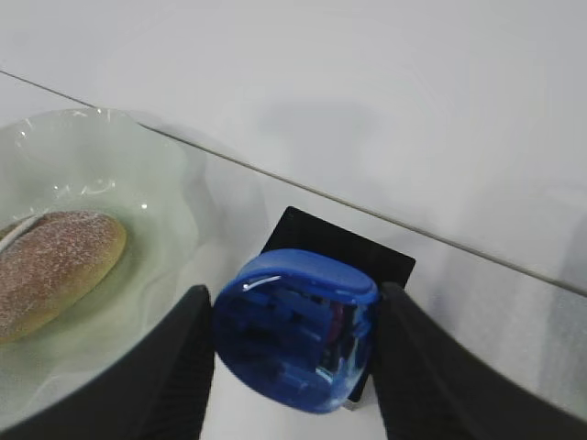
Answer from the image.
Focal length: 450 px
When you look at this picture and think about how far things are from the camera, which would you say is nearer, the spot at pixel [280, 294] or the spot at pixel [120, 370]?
The spot at pixel [120, 370].
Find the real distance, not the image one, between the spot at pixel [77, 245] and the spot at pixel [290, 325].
23.9 cm.
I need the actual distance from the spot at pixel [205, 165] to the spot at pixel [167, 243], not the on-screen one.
7.8 cm.
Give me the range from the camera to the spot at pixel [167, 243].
34.7 cm.
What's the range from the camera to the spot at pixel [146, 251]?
35.1 cm.
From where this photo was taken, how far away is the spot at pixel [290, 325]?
11.1 cm.
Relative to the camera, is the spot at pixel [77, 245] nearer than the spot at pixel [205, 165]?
Yes.
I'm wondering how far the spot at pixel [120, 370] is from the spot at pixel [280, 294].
4.1 cm.
